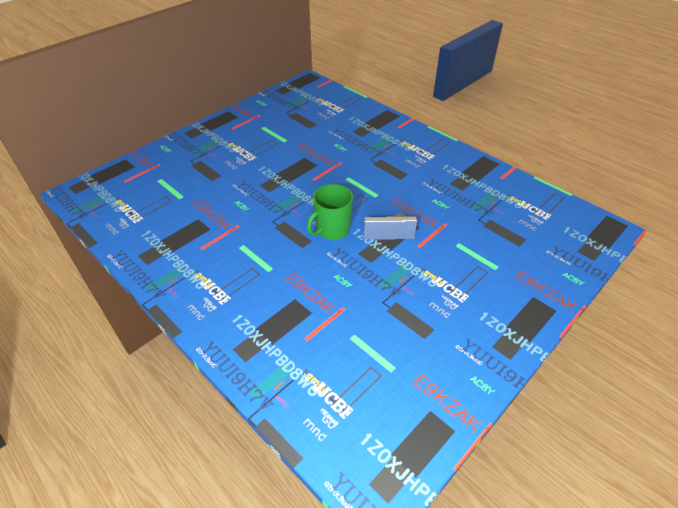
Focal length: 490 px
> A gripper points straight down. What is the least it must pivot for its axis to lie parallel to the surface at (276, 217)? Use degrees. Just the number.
90
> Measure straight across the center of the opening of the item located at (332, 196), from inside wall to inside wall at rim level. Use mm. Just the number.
80
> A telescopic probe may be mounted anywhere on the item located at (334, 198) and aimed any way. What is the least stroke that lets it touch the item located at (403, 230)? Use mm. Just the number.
32
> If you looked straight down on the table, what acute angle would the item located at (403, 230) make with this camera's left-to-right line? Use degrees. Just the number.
1
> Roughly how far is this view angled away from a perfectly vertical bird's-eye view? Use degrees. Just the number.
43
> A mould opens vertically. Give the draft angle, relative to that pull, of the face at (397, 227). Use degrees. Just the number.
0
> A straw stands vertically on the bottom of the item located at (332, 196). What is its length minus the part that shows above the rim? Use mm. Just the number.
90
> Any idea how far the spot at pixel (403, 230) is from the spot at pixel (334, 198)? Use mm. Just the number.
174
